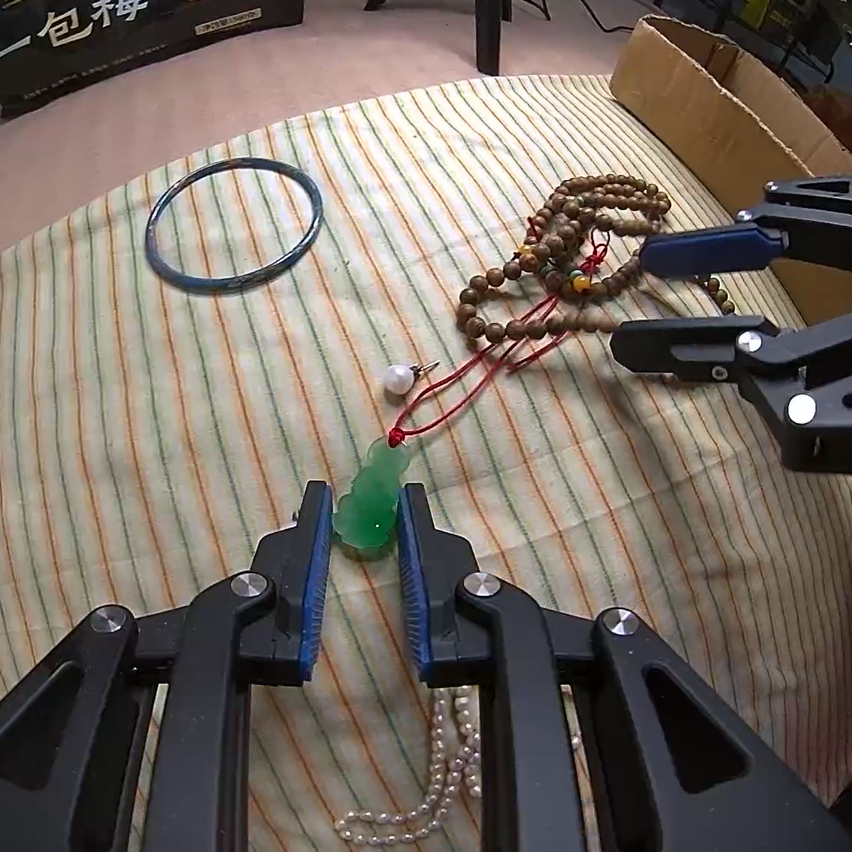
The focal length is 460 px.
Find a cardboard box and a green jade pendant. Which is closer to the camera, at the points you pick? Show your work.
Cardboard box: at (705, 99), depth: about 15.4 cm
Green jade pendant: at (365, 516), depth: about 11.9 cm
Depths: 11.9 < 15.4
Closer to the camera: green jade pendant
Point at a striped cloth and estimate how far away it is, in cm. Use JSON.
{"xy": [58, 436], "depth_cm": 12.6}
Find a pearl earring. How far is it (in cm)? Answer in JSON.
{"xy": [398, 375], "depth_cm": 13.5}
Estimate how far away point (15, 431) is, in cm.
12.5
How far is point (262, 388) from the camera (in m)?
0.137
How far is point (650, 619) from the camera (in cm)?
10.8
